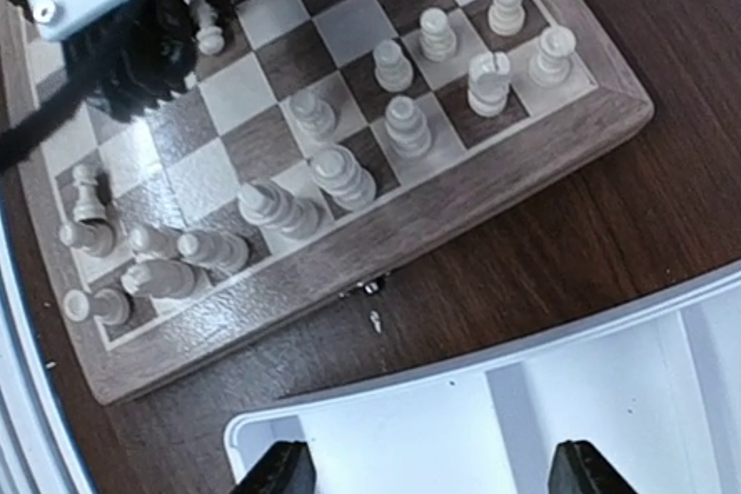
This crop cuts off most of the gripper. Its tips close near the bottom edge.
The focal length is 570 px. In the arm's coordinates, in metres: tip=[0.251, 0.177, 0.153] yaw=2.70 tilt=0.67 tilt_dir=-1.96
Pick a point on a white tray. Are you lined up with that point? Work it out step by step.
White tray: at (723, 388)
Where the gripper would land if lowered vertically: (446, 384)
Gap right in the picture ~ 0.127 m
Gap up in the picture ~ -0.013 m
Picture right, in the arm's axes = (cos(yaw), sin(yaw)) = (cos(2.70), sin(2.70)) = (-0.904, 0.427)
Picture up, in the arm's axes = (-sin(yaw), cos(yaw)) = (-0.427, -0.904)
Move = gap right * picture right + gap up * picture up = 0.127 * (-0.904, 0.427) + (-0.013) * (-0.427, -0.904) = (-0.109, 0.066) m
New position = tip + move = (0.251, 0.177) + (-0.109, 0.066) = (0.142, 0.243) m
Distance to move = sqrt((-0.109)**2 + 0.066**2) = 0.127 m
Lined up (within 0.02 m)? 0.127 >= 0.02, so no
